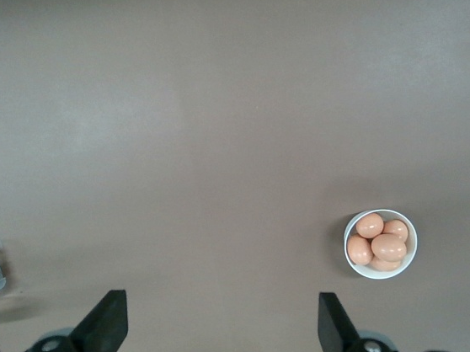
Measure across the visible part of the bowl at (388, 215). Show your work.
True size ≈ 11.4 cm
Edge pixels: (380, 209), (380, 279)
Size in the image = 279 − 209 = 70 px
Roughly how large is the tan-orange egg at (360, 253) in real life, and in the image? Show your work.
True size ≈ 4.5 cm
Edge pixels: (360, 236), (360, 264)
Size in the image = 264 − 236 = 28 px
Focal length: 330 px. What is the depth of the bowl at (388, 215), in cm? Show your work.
Depth = focal length × true size ÷ size in the image = 330 × 11.4 ÷ 70 = 53.7 cm
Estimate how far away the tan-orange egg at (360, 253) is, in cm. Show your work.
Depth = focal length × true size ÷ size in the image = 330 × 4.5 ÷ 28 = 53.0 cm
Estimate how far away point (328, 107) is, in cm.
53.7
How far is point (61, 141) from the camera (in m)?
0.56
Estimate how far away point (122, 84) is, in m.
0.54
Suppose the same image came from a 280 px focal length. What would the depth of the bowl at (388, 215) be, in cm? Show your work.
Depth = focal length × true size ÷ size in the image = 280 × 11.4 ÷ 70 = 45.6 cm
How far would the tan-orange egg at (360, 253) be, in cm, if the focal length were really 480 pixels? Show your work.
Depth = focal length × true size ÷ size in the image = 480 × 4.5 ÷ 28 = 77.1 cm
